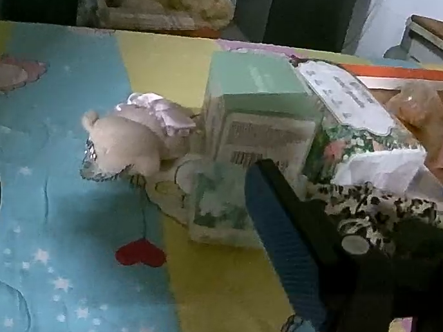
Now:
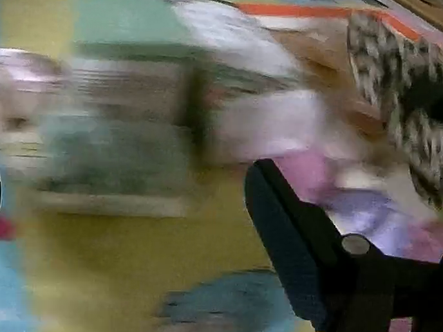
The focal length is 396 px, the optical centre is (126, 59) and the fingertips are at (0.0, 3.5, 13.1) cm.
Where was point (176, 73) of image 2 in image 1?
[304, 129]
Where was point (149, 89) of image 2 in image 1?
[277, 141]
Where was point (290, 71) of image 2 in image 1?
[391, 130]
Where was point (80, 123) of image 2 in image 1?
[220, 167]
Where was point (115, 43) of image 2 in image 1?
[247, 97]
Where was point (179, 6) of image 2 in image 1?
[299, 66]
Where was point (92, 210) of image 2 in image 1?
[230, 245]
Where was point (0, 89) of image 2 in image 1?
[154, 133]
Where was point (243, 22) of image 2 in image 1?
[351, 83]
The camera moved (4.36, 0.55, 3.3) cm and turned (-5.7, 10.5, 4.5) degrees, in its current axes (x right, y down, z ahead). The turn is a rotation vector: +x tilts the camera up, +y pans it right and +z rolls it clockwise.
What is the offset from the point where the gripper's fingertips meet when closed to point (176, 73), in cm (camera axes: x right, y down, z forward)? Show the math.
Same point in image 1: (304, 129)
Lens distortion: too large to triangulate
Estimated depth ≈ 20.9 cm
Right of the camera = (x - centre x) * depth / focal length = (176 - 126) * 20.9 / 396 = 2.6 cm
Down from the camera = (y - centre y) * depth / focal length = (73 - 59) * 20.9 / 396 = 0.7 cm
From the fingertips = (right, down, depth) - fingertips = (2.6, 0.7, 20.9) - (0.0, 3.5, 13.1) = (2.6, -2.8, 7.8) cm
Between the fingers? no
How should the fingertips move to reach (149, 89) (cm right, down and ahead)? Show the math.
Same point in image 1: (277, 141)
Lens distortion: too large to triangulate
Estimated depth ≈ 21.3 cm
Right of the camera = (x - centre x) * depth / focal length = (149 - 126) * 21.3 / 396 = 1.2 cm
Down from the camera = (y - centre y) * depth / focal length = (89 - 59) * 21.3 / 396 = 1.6 cm
From the fingertips = (right, down, depth) - fingertips = (1.2, 1.6, 21.3) - (0.0, 3.5, 13.1) = (1.2, -1.9, 8.2) cm
Between the fingers? no
